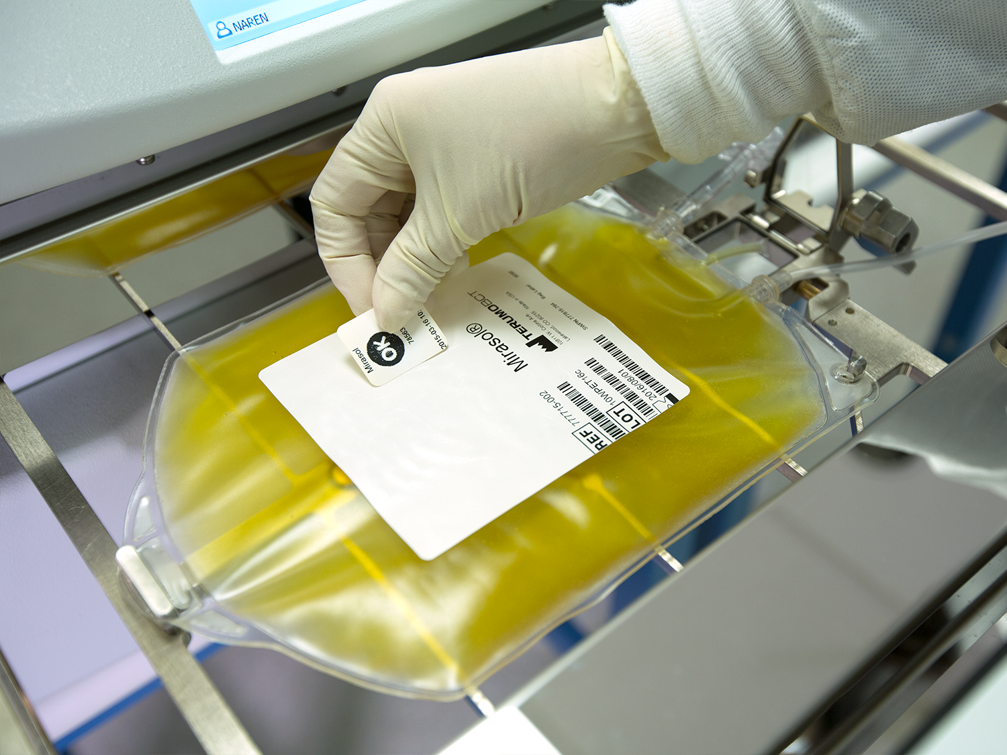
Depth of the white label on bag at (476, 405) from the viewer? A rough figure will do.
~0.39 metres
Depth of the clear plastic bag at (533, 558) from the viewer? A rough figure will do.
~0.36 metres
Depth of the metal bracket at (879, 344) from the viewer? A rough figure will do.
~0.45 metres
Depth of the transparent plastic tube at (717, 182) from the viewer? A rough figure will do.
~0.50 metres
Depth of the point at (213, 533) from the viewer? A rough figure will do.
~0.38 metres
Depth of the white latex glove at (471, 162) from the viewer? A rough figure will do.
~0.42 metres
